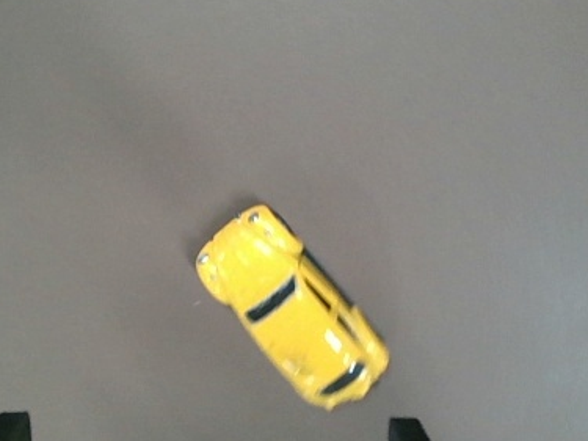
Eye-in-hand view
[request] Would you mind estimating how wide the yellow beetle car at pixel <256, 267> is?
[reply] ~2 inches
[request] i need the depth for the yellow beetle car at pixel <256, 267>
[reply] ~11 inches
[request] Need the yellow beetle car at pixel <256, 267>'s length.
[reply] ~4 inches
